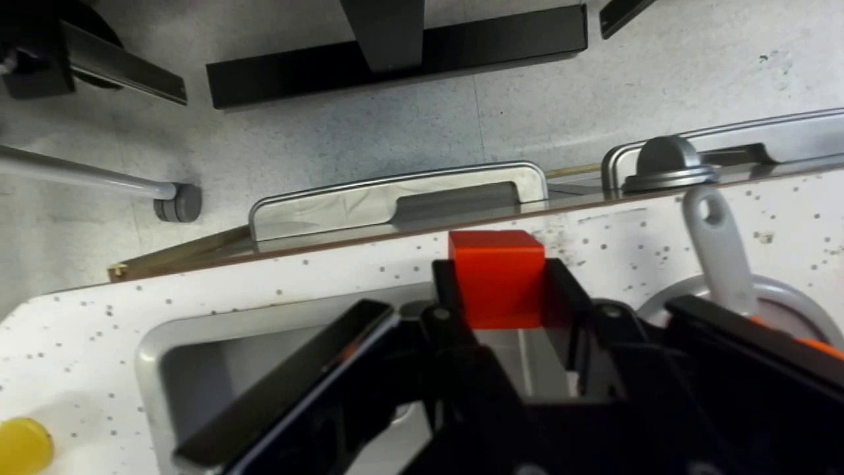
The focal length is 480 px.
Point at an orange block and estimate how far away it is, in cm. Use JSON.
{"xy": [496, 256], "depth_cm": 16.2}
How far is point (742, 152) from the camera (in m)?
0.392
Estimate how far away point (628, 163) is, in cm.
35.3
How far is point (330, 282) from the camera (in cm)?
27.1
